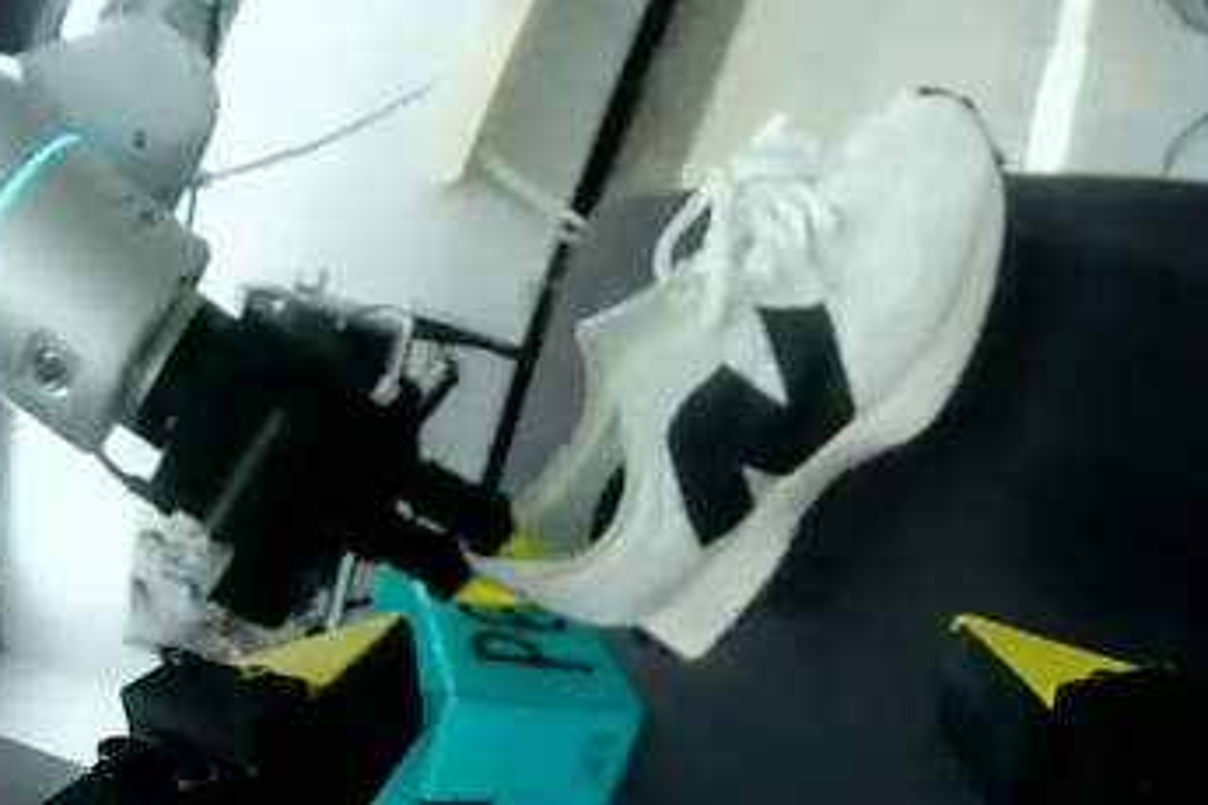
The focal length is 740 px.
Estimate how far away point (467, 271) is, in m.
3.076
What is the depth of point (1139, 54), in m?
1.101
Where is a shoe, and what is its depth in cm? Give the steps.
Location: (803, 323)
Opposite edges: (656, 281), (866, 460)
Apparent span = sqrt((866 - 656)^2 + (460 - 281)^2) = 276 px
Physical span: about 11.1 cm
Depth = focal length * physical span / apparent span = 740 * 11.1 / 276 = 29.8 cm
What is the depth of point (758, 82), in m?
2.392
